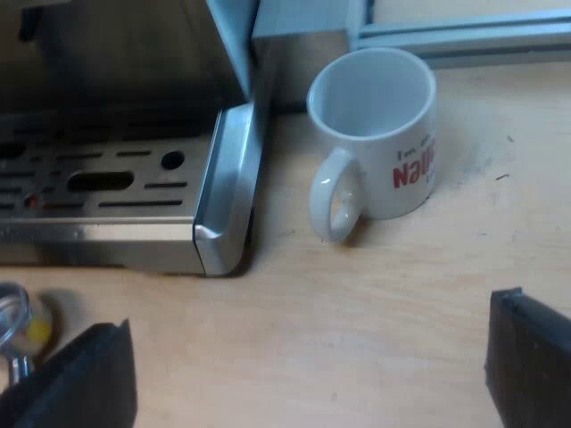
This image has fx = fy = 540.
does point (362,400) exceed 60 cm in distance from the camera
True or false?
false
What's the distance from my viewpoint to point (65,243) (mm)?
approx. 403 mm
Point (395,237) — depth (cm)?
approx. 39.6 cm
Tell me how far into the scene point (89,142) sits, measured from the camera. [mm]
approx. 440 mm
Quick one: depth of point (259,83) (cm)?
approx. 44.7 cm
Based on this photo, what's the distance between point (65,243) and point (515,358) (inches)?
approx. 14.5 in
